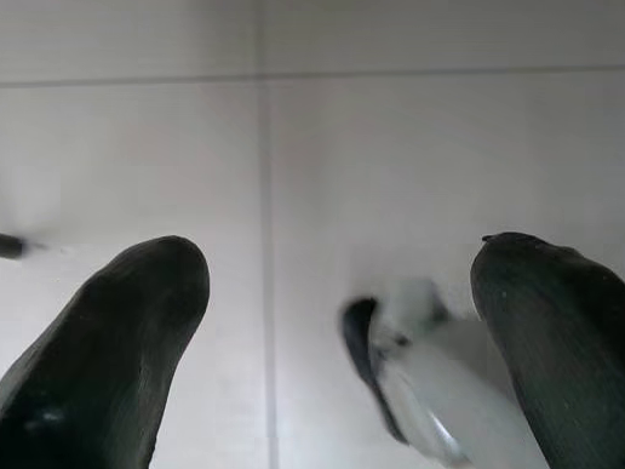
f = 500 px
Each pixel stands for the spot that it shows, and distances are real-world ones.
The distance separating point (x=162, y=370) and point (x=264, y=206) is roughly 0.549 m.
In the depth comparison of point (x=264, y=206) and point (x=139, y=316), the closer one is point (x=139, y=316).
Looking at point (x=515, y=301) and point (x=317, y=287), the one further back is point (x=317, y=287).
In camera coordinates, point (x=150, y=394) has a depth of 0.075 m.
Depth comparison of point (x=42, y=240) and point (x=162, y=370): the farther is point (x=42, y=240).
